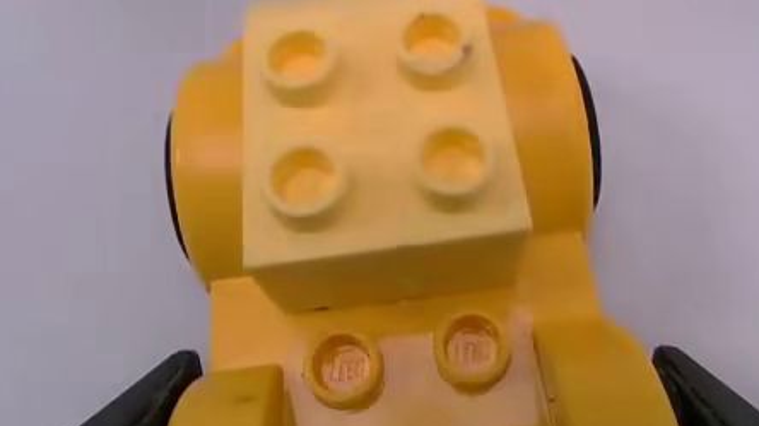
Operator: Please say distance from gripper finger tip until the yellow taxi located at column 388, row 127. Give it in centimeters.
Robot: 4.0 centimeters
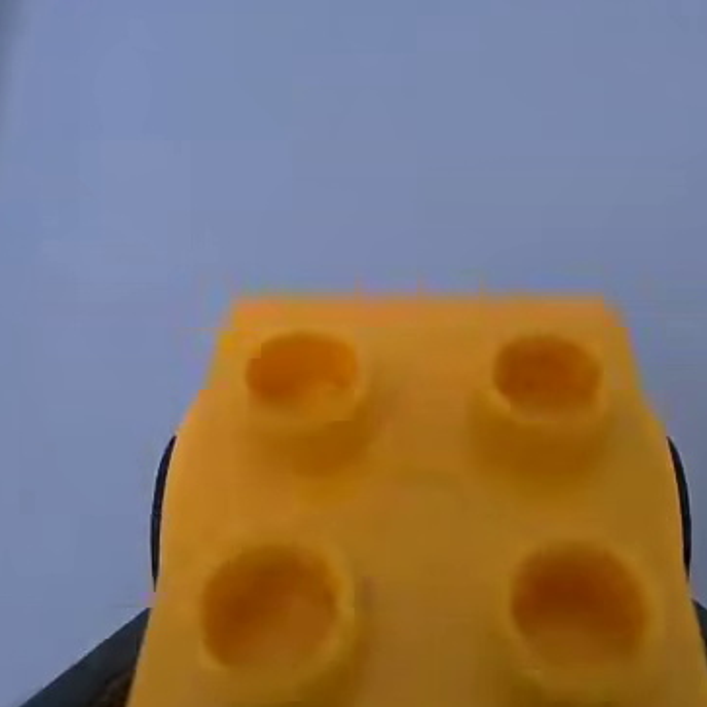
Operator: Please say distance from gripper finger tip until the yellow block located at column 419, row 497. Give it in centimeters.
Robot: 3.4 centimeters
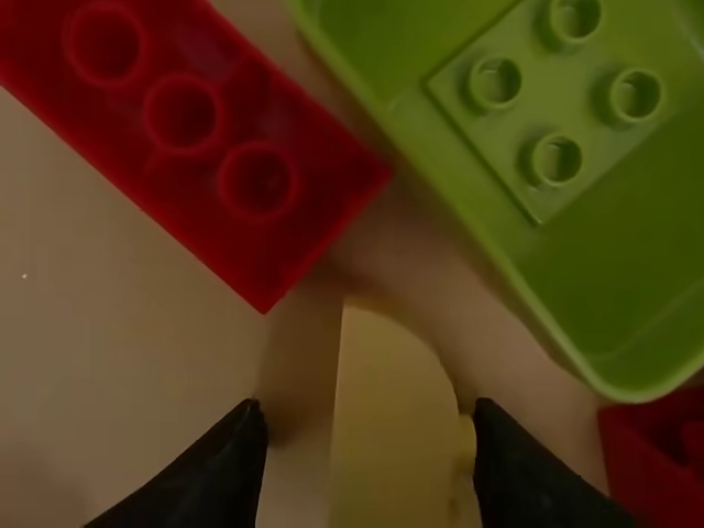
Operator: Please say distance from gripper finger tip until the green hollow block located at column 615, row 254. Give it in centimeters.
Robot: 6.0 centimeters
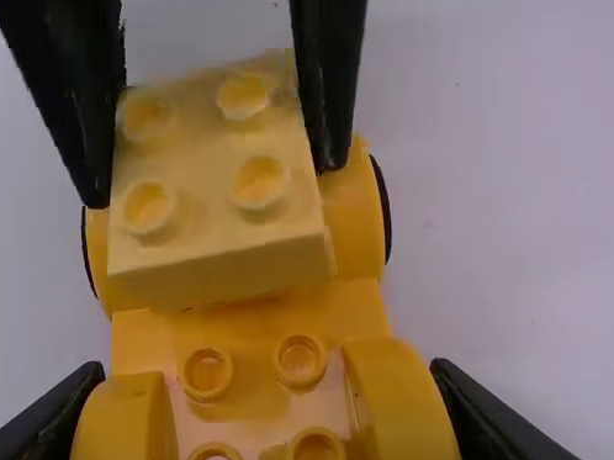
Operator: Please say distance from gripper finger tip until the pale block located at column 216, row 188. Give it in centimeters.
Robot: 4.6 centimeters
